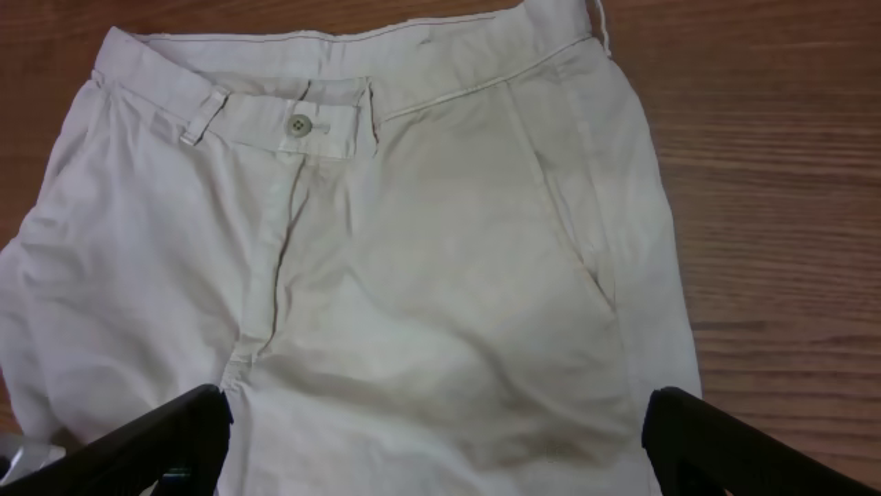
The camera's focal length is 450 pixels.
To bring the tool in line with the button, nudge it left.
Relative to the gripper, the shorts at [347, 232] are on the left.
